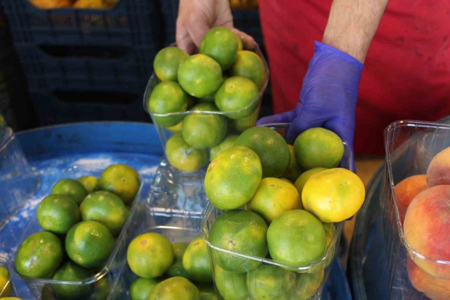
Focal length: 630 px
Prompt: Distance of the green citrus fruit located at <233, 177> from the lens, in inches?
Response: Looks like 22.6 in.

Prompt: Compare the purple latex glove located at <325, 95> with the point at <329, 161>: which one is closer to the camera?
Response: The point at <329, 161> is nearer.

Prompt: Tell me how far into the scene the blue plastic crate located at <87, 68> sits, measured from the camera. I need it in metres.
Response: The blue plastic crate located at <87, 68> sits about 1.294 m away.

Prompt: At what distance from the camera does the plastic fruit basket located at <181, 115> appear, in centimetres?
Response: 74.6 cm from the camera.

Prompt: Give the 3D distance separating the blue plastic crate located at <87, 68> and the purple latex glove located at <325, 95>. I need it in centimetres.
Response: Around 69.3 cm, point to point.

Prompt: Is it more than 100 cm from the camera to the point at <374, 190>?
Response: no

